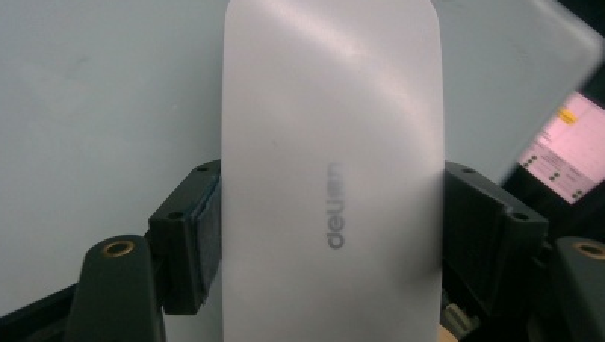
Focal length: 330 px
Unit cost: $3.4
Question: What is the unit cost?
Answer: $3.4

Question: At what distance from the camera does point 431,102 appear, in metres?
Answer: 0.093 m

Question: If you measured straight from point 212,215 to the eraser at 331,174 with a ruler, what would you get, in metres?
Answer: 0.034 m

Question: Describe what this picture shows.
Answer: A black two-jaw gripper is positioned around a smooth white object with rounded corners and faint grey lettering, above a pale grey surface.

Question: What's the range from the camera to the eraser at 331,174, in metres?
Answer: 0.091 m

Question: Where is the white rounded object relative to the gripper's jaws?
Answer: It is between the two black gripper jaws.

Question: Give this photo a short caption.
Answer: Gripper around a white object

